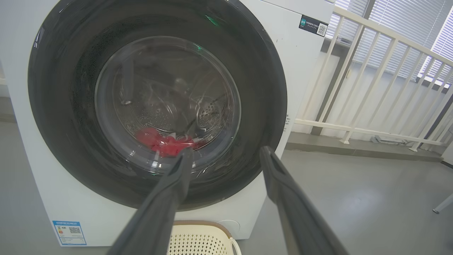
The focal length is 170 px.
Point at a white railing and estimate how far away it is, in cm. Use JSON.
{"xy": [416, 126], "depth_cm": 183.5}
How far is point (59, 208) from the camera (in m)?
0.41
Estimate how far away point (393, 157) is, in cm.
169.8
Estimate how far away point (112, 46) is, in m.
0.28
